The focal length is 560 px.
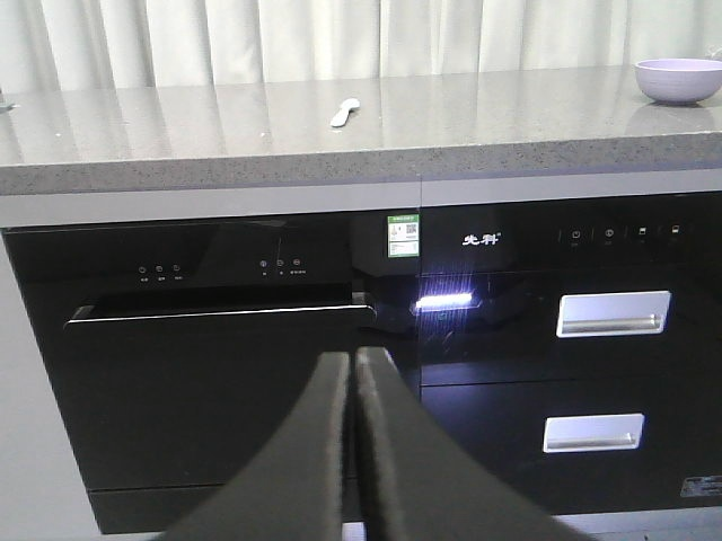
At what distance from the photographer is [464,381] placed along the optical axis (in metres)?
0.903

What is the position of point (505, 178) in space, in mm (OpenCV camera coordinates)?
(215, -92, 756)

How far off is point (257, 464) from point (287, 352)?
2.651 ft

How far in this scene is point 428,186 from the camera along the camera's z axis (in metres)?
0.761

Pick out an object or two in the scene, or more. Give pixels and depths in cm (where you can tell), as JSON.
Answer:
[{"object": "spoon", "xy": [346, 111]}, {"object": "bowl", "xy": [677, 79], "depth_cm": 82.5}]

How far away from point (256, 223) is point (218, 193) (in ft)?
0.219

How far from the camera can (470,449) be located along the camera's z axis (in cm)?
96.6

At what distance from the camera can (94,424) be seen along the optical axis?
91.8cm

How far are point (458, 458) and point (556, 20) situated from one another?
138.4cm

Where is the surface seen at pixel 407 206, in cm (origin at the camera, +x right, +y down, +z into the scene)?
(8.5, -5.6, 77.6)

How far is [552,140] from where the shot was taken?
2.378 feet

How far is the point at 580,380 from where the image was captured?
905 mm

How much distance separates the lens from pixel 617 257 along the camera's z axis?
31.98 inches

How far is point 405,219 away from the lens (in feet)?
2.572

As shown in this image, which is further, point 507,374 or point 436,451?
point 507,374

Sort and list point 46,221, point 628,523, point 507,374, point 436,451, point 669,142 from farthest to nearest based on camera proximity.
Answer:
point 628,523, point 507,374, point 46,221, point 669,142, point 436,451

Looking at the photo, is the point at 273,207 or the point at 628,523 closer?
the point at 273,207

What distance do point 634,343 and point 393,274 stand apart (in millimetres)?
396
